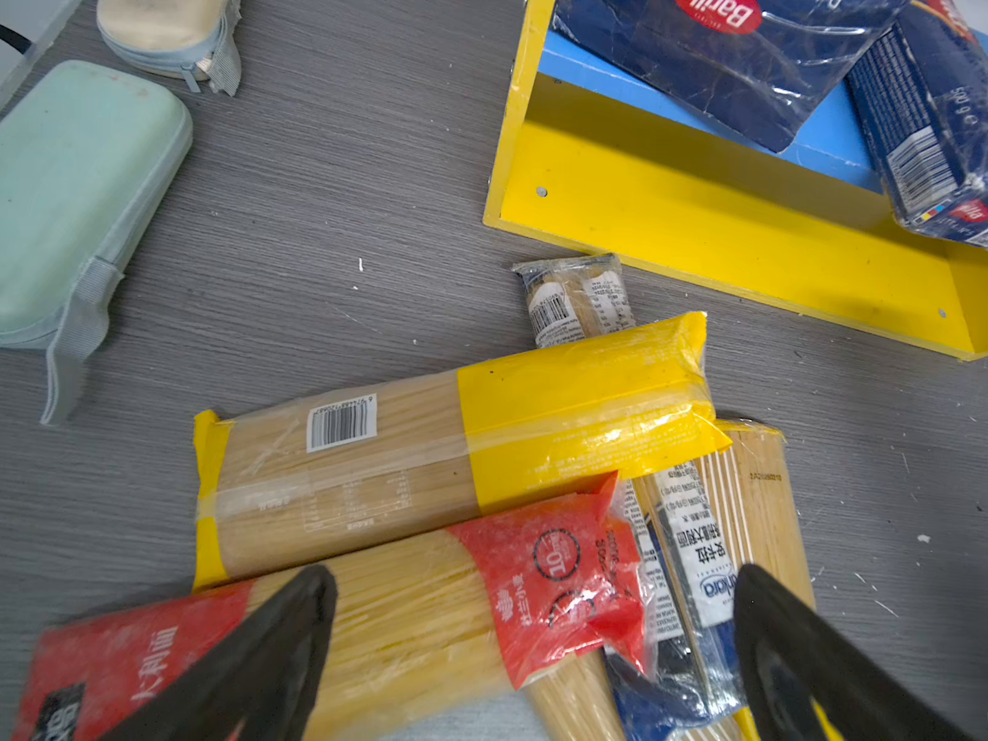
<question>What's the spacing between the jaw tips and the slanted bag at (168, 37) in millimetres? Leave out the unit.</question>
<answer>399</answer>
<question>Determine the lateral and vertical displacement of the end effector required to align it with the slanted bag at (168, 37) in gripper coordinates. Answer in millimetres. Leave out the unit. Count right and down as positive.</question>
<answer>[-241, -142]</answer>
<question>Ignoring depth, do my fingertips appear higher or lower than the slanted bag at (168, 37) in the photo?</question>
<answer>lower</answer>
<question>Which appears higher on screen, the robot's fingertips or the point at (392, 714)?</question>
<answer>the robot's fingertips</answer>
